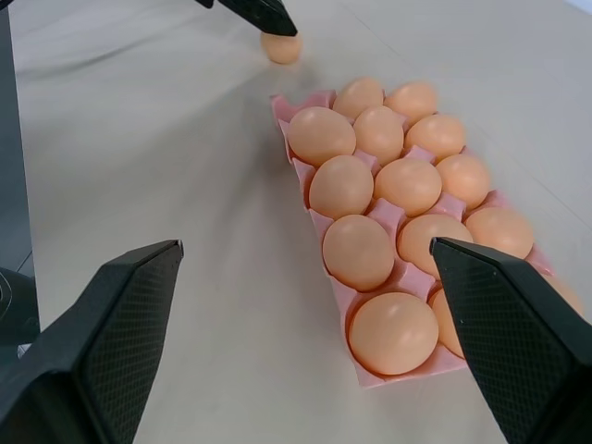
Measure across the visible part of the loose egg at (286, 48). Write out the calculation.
True size ≈ 4.0 cm
Edge pixels: (262, 48), (301, 49)
Apparent size = √((301 − 262)² + (49 − 48)²) = 39 px
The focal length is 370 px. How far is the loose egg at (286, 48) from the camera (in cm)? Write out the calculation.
Distance = focal length × true size ÷ apparent size = 370 × 4.0 ÷ 39 = 37.9 cm
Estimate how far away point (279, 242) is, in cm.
24.9
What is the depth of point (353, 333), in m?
0.187
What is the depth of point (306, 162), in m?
0.254
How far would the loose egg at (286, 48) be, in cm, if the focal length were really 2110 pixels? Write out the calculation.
Distance = focal length × true size ÷ apparent size = 2110 × 4.0 ÷ 39 = 216.4 cm
